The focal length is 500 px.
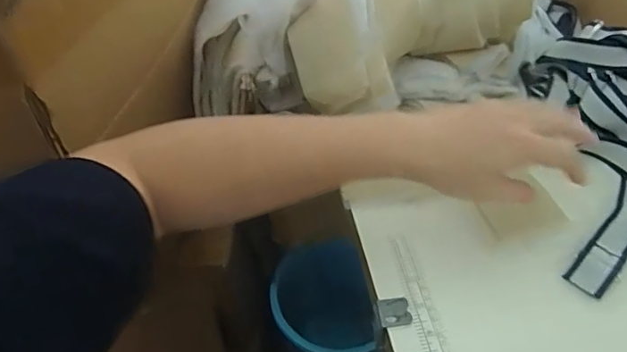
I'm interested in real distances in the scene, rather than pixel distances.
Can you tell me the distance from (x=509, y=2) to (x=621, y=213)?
0.249m

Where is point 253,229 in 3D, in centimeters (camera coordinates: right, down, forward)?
(-11.1, 9.8, 91.8)

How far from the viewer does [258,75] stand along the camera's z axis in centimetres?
60.4

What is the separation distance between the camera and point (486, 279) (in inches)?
18.64

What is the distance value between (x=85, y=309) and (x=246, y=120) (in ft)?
0.551

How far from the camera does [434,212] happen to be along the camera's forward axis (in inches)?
19.64

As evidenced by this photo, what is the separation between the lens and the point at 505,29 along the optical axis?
0.579m

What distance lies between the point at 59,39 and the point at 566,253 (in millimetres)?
483

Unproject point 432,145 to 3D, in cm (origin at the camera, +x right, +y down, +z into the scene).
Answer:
(8.7, -2.2, 36.4)

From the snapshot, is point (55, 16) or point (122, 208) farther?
point (55, 16)

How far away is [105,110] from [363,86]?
10.21 inches

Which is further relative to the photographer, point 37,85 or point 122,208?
point 37,85

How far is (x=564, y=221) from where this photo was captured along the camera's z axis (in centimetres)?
46.8

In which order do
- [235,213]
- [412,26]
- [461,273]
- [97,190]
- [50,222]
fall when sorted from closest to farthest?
[50,222], [97,190], [235,213], [461,273], [412,26]

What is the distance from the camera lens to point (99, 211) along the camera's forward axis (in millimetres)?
308

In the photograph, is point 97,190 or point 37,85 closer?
point 97,190

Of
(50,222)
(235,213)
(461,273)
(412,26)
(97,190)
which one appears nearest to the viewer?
(50,222)

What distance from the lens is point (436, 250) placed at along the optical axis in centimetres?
49.0

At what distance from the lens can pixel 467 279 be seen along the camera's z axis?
47.8 centimetres

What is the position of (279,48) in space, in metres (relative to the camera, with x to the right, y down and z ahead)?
(-0.040, -0.146, 0.574)

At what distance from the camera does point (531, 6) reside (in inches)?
21.75

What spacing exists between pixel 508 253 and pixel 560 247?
4.5 centimetres

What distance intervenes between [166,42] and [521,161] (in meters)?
0.446
